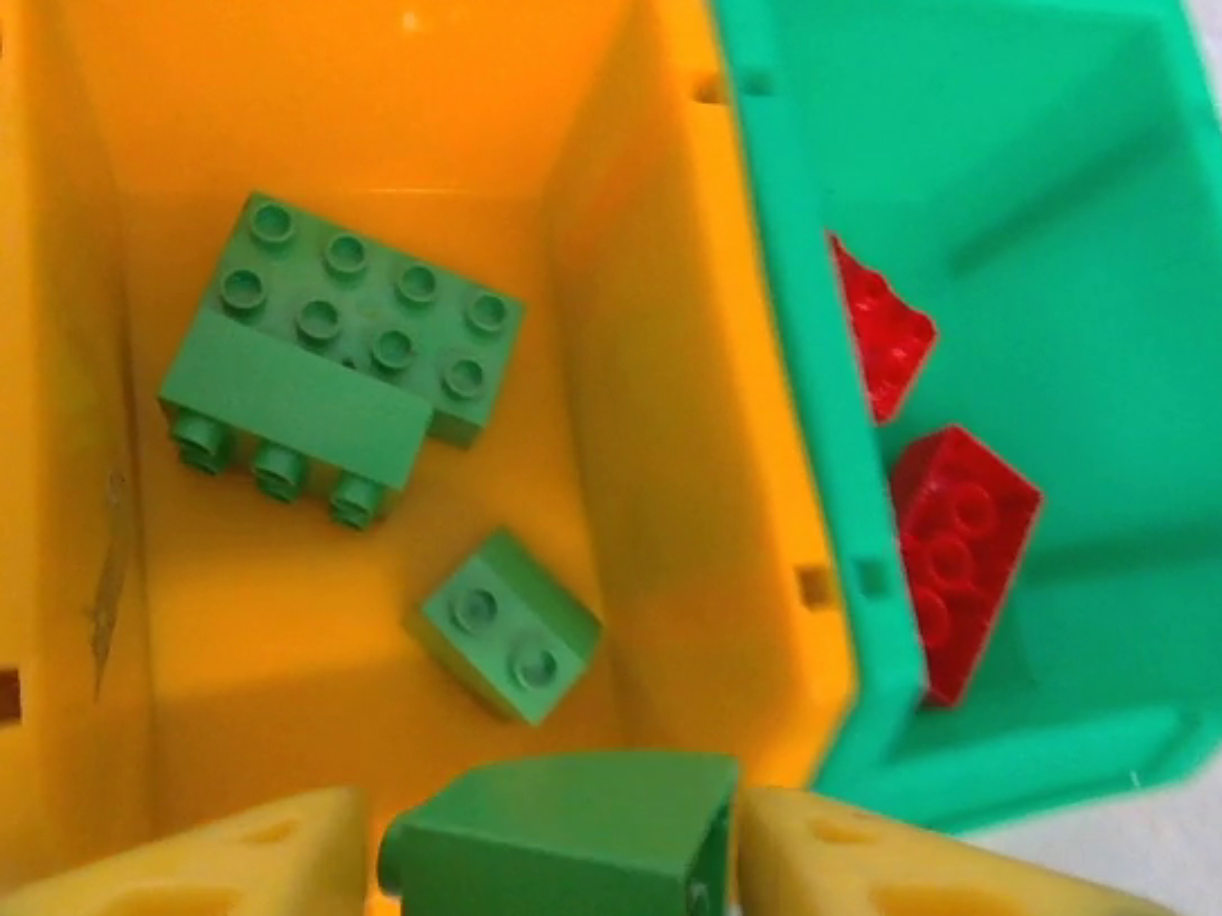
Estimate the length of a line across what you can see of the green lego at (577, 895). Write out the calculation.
True size ~ 3.2 cm
Opposite edges: (401, 895), (728, 895)
Size in pixels = 728 - 401 = 327 px
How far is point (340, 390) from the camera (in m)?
0.17
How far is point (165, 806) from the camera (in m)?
0.17
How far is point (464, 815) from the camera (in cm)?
8.7
